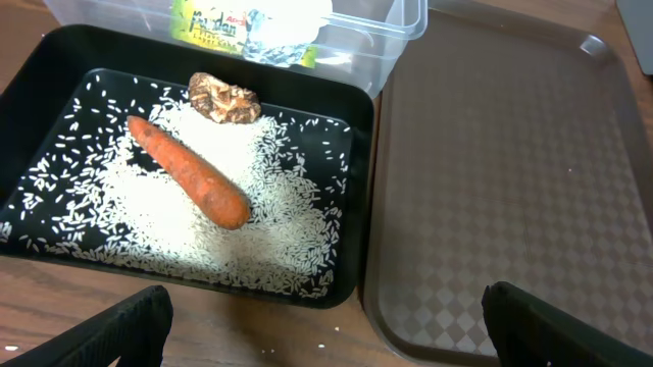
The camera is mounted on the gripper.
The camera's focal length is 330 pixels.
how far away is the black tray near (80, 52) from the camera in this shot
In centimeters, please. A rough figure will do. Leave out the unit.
28

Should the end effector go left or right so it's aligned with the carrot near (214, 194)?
left

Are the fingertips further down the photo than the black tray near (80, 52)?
yes

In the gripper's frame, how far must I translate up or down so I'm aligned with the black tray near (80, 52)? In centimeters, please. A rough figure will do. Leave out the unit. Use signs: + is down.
-5

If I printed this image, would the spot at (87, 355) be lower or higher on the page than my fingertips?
lower

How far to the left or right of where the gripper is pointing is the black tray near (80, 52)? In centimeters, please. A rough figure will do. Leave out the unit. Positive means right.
-21

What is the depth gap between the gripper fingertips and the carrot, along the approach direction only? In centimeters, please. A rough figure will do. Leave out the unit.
14

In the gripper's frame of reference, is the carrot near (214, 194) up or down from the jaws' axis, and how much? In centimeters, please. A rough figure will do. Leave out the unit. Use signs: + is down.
4

